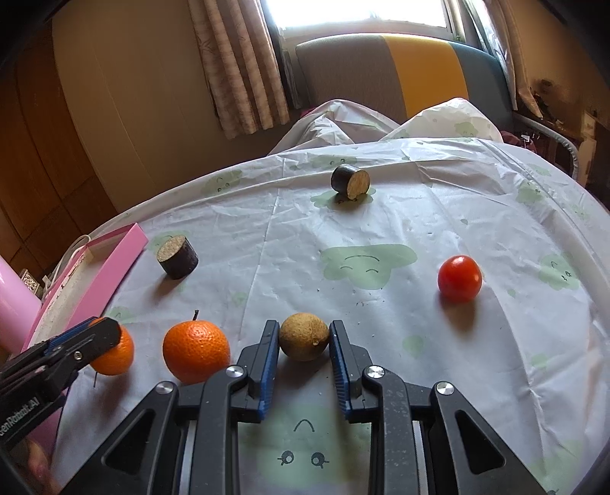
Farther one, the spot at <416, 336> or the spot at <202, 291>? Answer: the spot at <202, 291>
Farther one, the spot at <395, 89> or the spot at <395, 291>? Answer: the spot at <395, 89>
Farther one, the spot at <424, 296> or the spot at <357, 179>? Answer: the spot at <357, 179>
